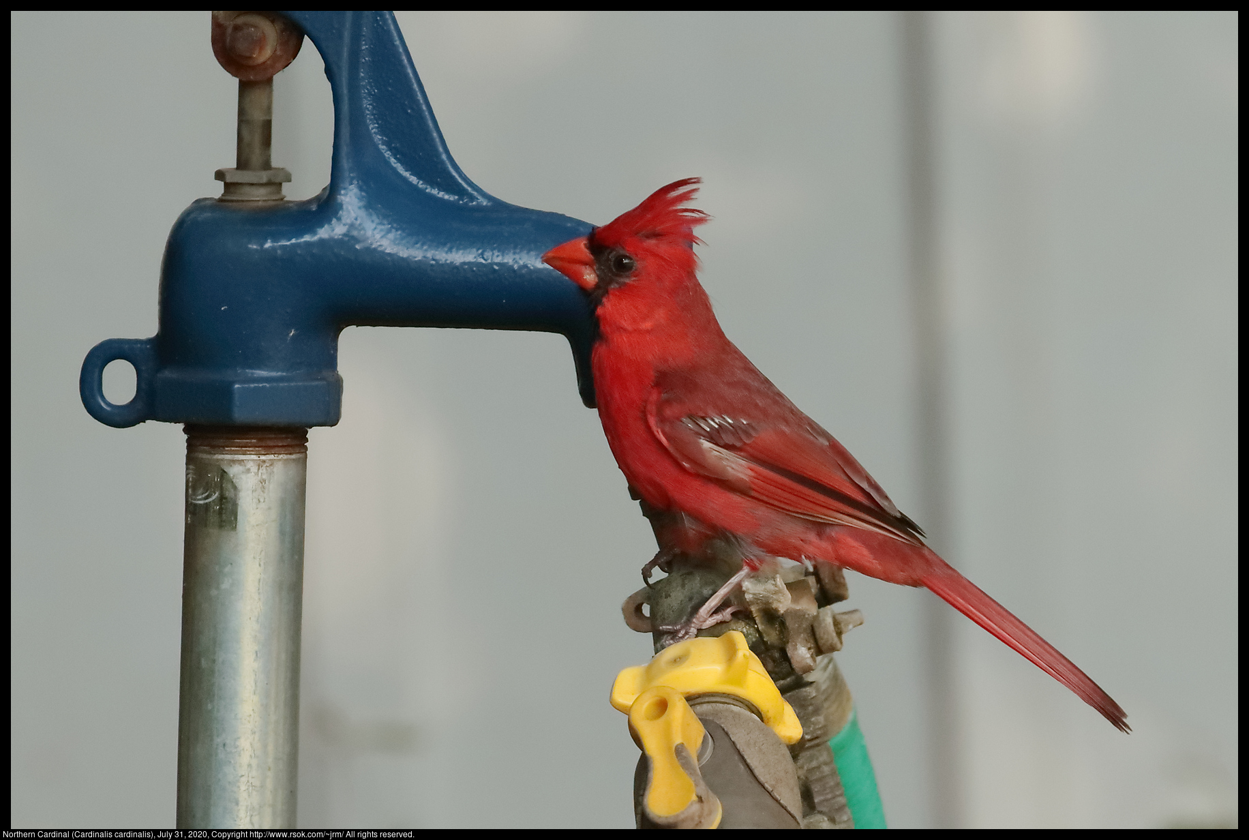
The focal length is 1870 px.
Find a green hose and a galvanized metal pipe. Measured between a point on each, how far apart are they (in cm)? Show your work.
Green hose: pixel (857, 775), depth ≈ 55.2 cm
Galvanized metal pipe: pixel (241, 629), depth ≈ 50.7 cm
Difference in the image plane ≈ 17.9 cm
Depth difference = 55.2 − 50.7 = 4.5 cm
Total distance = √(difference in the image plane² + depth difference²) = √(17.9² + 4.5²) = 18.5 cm
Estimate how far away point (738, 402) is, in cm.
57.0
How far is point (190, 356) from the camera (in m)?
0.511
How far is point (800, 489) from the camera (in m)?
0.572
